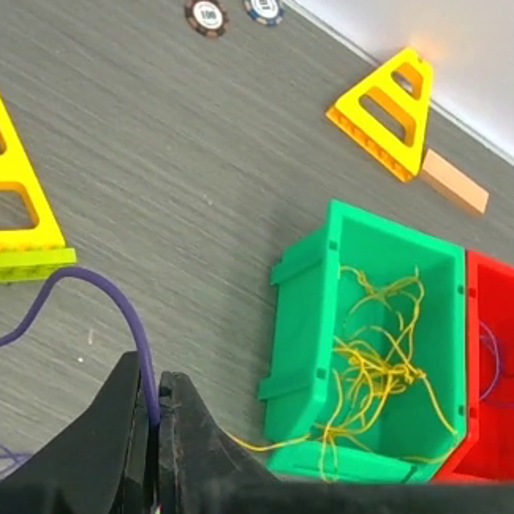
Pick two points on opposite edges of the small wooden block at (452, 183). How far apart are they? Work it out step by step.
Actual span: about 7.4 cm
Edges: (422, 161), (484, 208)
Apparent span = sqrt((484 - 422)^2 + (208 - 161)^2) = 78 px
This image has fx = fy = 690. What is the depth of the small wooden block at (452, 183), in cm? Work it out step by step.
Depth = focal length * actual span / apparent span = 690 * 7.4 / 78 = 65.5 cm
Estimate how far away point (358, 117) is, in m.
0.591
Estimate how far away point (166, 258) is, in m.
0.496
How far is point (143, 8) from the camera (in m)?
0.552
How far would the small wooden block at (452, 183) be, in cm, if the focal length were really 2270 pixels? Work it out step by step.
Depth = focal length * actual span / apparent span = 2270 * 7.4 / 78 = 215.4 cm
